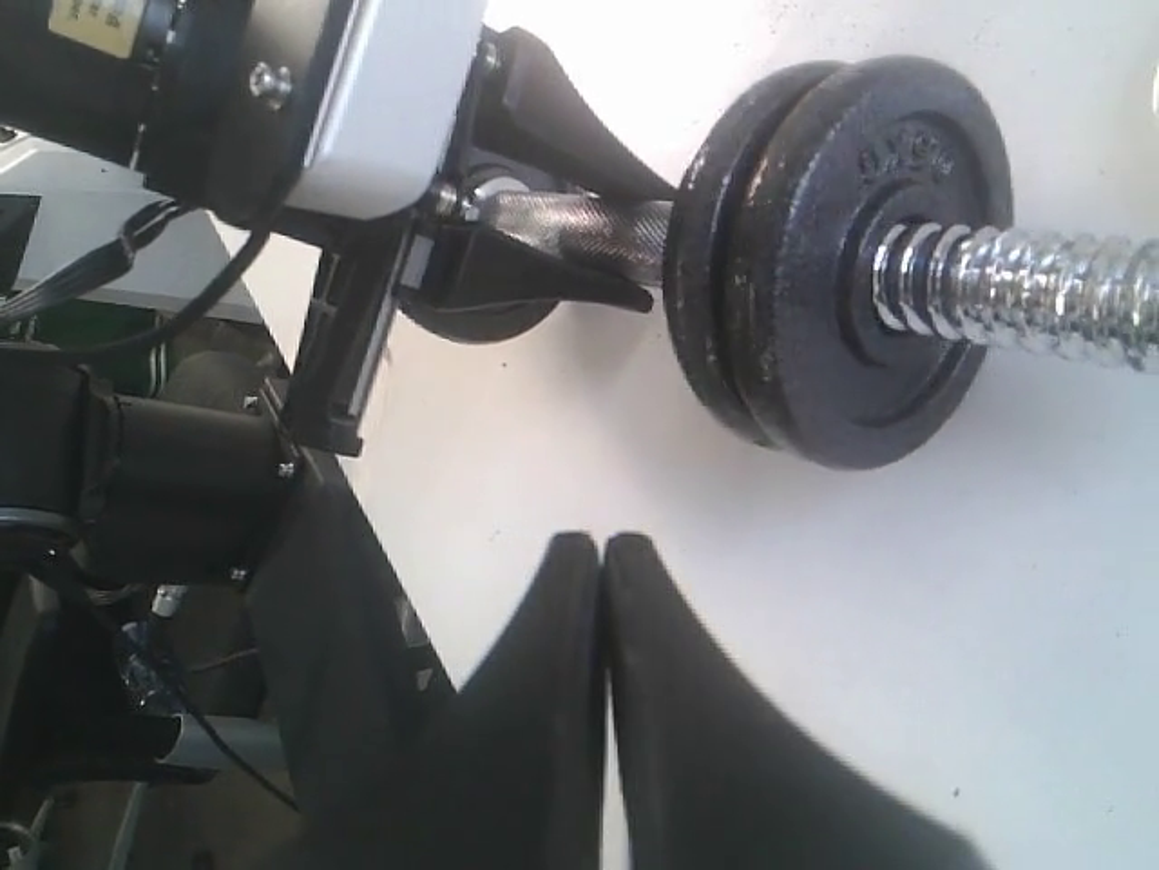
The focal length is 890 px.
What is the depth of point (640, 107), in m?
0.366
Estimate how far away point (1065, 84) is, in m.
0.242
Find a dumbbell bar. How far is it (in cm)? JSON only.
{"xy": [835, 258], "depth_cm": 17.5}
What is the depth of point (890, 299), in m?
0.174
